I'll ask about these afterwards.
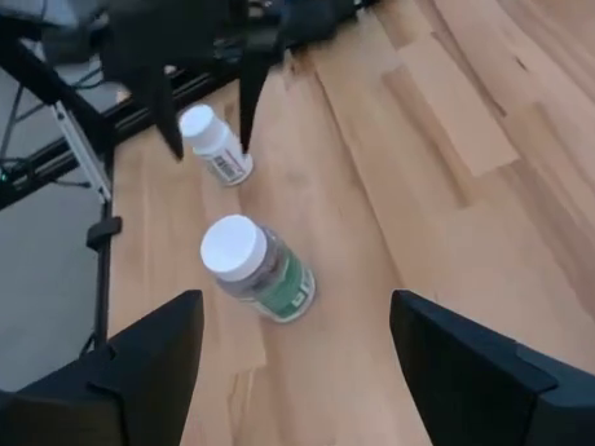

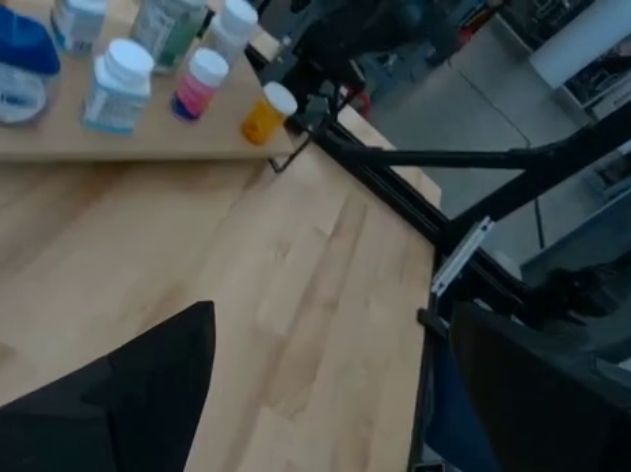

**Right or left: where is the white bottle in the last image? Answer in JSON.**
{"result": "left"}

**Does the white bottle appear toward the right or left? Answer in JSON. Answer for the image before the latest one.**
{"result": "left"}

